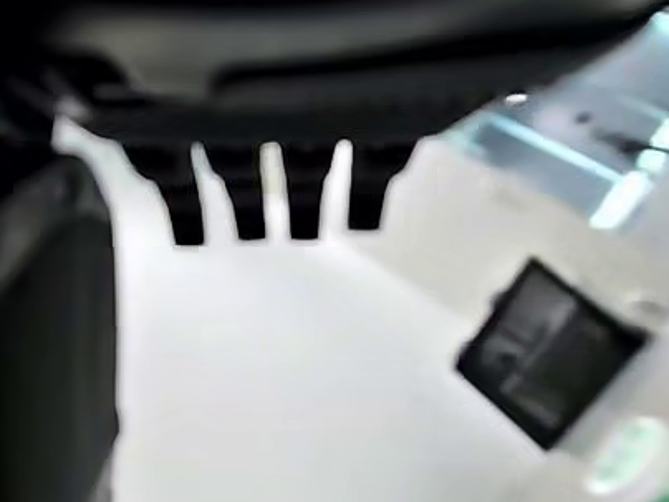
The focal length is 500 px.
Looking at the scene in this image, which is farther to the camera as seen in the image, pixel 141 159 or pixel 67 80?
pixel 141 159

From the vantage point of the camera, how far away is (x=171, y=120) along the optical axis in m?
0.066

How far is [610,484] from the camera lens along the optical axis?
266 millimetres

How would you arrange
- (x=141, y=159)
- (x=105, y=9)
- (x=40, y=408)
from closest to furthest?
(x=105, y=9), (x=40, y=408), (x=141, y=159)

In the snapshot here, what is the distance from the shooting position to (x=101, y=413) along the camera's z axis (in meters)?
0.084

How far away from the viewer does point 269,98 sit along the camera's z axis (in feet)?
0.200

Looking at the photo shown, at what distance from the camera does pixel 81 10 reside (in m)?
0.048

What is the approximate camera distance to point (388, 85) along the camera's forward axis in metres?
0.059

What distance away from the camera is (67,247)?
6.9 centimetres

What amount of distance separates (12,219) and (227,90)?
31 millimetres

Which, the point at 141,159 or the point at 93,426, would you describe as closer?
the point at 93,426

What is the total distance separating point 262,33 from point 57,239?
4.1 centimetres

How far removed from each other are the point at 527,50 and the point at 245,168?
79mm

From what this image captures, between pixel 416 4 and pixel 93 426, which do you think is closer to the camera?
pixel 416 4

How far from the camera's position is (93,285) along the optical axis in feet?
0.251

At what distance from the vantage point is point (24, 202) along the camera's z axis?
0.201ft

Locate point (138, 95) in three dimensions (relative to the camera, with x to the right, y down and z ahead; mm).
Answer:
(-24, -19, 60)

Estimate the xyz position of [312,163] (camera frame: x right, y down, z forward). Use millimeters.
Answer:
(-6, -22, 125)

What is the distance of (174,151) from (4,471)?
7.2 cm

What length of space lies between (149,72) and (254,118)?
0.016 metres

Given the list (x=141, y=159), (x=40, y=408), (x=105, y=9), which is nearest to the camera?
(x=105, y=9)

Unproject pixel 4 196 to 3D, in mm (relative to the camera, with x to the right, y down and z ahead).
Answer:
(-40, -7, 58)
